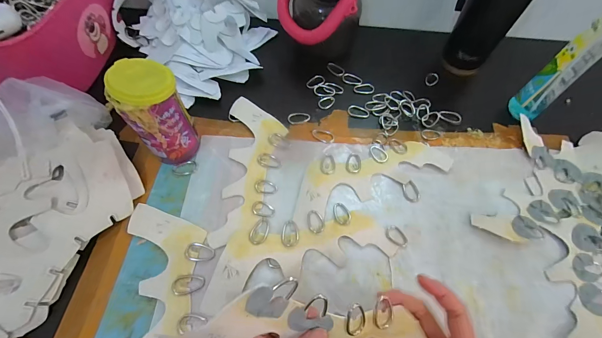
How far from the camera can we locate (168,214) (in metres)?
0.359

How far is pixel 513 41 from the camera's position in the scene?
457 mm

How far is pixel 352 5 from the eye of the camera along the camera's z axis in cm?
40.3

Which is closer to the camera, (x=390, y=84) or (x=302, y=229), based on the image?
(x=302, y=229)

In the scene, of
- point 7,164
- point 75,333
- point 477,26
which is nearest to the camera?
point 75,333

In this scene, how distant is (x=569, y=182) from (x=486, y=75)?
0.704 feet

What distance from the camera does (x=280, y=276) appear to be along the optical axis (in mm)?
330

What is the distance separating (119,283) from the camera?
324 millimetres

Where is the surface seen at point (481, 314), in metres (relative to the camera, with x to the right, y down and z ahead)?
(0.198, 0.160, 0.318)

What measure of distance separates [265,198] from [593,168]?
0.446 meters

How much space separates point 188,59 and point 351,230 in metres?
0.379

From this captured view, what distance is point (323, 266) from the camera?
0.333 metres

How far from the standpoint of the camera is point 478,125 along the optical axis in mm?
522

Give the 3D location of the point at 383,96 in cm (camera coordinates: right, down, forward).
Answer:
(13.1, -11.5, 46.0)

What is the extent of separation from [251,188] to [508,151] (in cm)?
36.4

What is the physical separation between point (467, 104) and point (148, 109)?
1.702ft

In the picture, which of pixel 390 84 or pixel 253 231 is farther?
pixel 390 84

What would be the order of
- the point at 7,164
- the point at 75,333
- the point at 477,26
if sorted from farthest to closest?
the point at 477,26 → the point at 7,164 → the point at 75,333

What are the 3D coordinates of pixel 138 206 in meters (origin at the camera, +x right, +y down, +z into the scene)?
(-0.205, 0.048, 0.366)

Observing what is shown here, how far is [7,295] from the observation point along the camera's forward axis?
0.982ft

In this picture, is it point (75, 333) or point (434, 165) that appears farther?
point (434, 165)

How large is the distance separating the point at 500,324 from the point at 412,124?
0.271 meters

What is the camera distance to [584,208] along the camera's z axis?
0.366 meters
